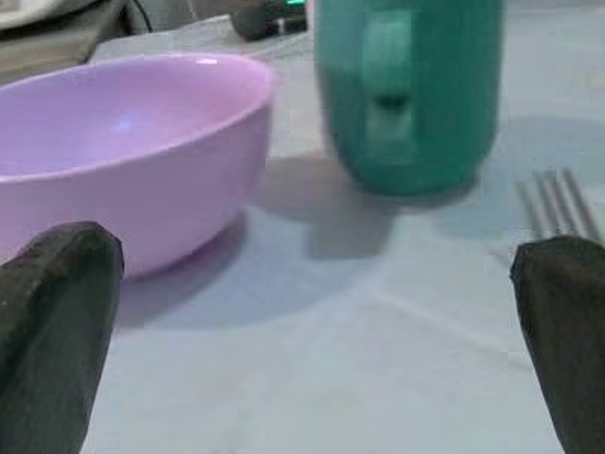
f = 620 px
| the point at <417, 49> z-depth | 233 millimeters |
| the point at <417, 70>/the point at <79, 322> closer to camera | the point at <79, 322> |
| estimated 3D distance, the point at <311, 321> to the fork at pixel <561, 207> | 121 millimeters |
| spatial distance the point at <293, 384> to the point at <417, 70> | 128 millimeters |
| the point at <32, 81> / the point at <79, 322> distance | 231 millimeters |
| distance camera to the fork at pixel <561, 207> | 259 millimeters |
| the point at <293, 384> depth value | 185 millimeters |
